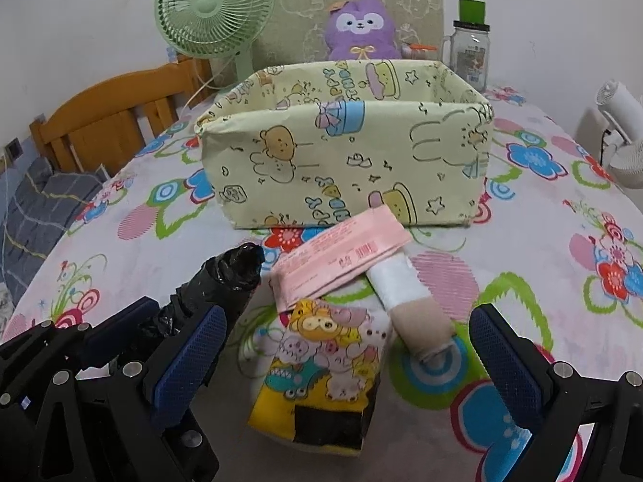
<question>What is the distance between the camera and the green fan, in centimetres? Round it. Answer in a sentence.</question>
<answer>I'd estimate 33 cm.</answer>
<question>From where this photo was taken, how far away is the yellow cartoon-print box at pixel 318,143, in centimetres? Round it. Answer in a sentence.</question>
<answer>The camera is 17 cm from the yellow cartoon-print box at pixel 318,143.</answer>
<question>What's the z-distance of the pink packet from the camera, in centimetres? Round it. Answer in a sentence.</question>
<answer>I'd estimate 18 cm.</answer>
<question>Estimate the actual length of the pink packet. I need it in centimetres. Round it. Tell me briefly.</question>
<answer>Approximately 9 cm.</answer>
